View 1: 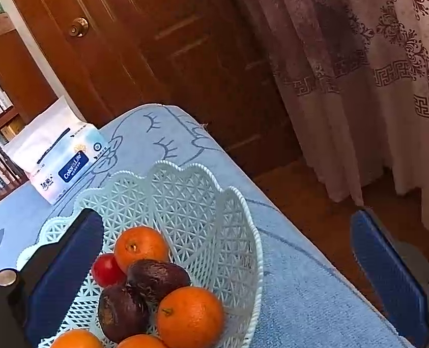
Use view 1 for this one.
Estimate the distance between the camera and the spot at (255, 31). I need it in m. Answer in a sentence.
The depth is 0.887 m.
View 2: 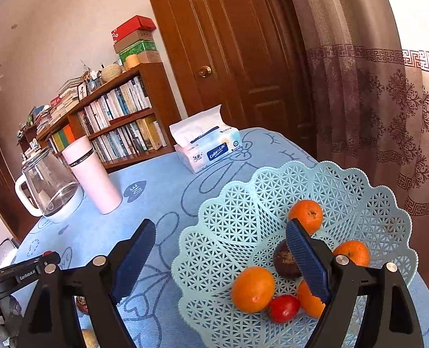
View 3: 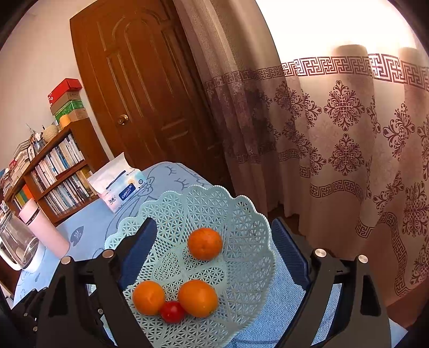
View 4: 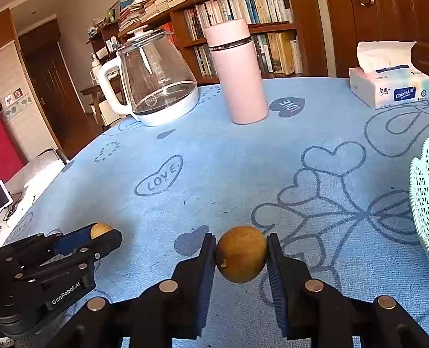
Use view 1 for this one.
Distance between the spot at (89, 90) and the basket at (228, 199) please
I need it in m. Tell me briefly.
About 1.157 m.
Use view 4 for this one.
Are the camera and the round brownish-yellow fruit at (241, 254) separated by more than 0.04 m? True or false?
True
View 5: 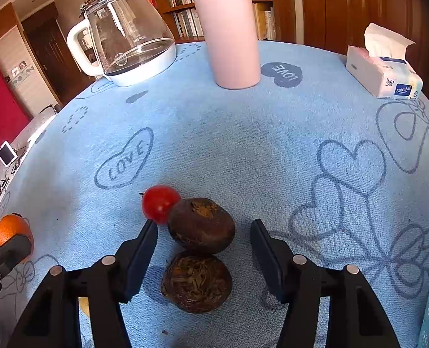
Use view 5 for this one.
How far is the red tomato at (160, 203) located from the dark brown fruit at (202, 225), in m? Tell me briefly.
0.037 m
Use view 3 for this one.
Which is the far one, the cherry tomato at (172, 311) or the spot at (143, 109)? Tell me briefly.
The spot at (143, 109), I'd say.
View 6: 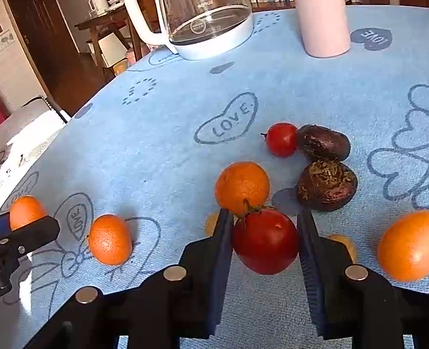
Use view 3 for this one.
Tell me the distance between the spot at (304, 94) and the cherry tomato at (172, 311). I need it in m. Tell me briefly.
Roughly 0.517 m in a straight line.
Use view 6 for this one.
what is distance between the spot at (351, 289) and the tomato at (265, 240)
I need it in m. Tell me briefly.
0.046 m or so.
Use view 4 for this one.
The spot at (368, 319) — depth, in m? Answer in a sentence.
It's about 0.057 m away.
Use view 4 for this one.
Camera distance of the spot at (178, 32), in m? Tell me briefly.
Looks like 1.347 m.
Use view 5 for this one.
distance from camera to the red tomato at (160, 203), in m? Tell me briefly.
Close to 0.124 m.
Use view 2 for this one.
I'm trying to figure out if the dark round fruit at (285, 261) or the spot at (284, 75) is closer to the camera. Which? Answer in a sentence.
That would be the dark round fruit at (285, 261).
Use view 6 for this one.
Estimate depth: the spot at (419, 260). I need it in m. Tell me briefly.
0.121 m.
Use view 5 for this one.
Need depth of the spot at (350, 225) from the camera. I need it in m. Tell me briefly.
Looks like 0.109 m.
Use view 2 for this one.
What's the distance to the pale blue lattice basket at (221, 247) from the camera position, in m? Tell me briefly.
Depth: 0.198 m.
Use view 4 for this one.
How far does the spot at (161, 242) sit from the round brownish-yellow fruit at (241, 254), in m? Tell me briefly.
0.145 m
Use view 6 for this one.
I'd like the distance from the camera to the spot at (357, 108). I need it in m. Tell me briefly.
0.250 m, roughly.
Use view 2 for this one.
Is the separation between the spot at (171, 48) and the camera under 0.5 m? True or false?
False
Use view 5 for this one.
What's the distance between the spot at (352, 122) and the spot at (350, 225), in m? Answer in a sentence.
They're about 0.116 m apart.
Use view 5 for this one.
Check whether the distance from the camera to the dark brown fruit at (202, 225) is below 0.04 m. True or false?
False
